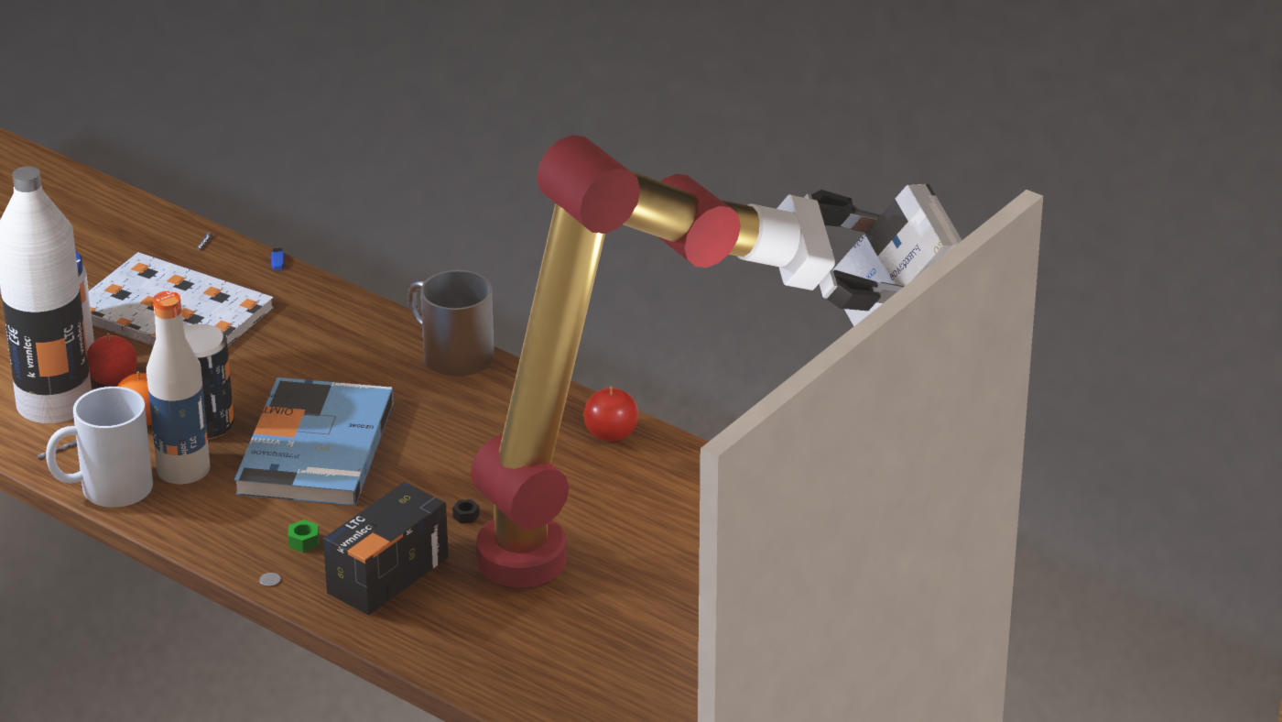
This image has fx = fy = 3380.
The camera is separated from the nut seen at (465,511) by 12.3 feet.
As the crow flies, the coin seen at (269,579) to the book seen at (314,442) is 0.7 feet.
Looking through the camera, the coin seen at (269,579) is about 12.0 feet away.
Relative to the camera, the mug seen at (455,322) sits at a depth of 12.9 feet.
